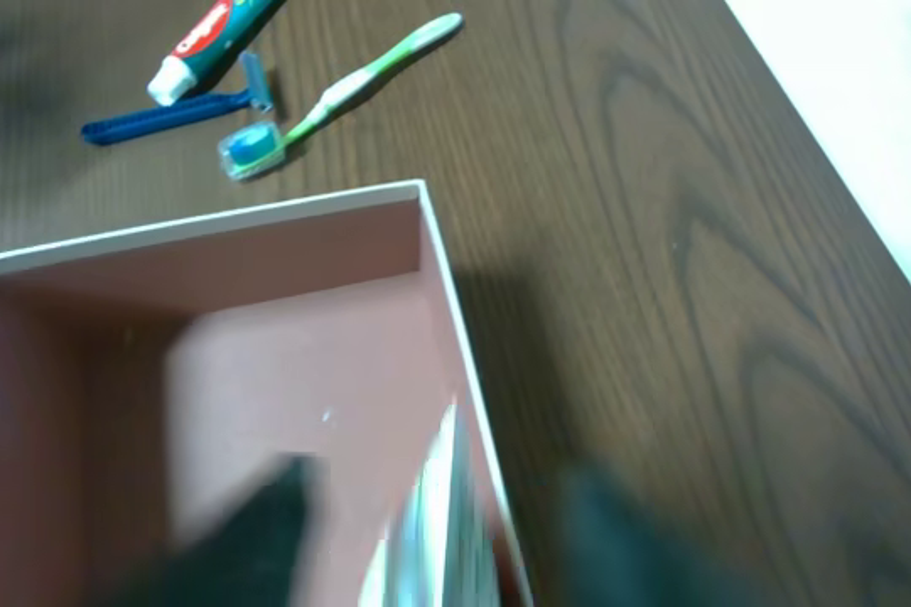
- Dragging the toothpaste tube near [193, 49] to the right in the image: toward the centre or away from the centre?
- Toward the centre
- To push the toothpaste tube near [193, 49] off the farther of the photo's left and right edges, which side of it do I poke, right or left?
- Left
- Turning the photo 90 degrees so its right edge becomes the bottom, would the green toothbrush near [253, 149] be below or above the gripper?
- Above
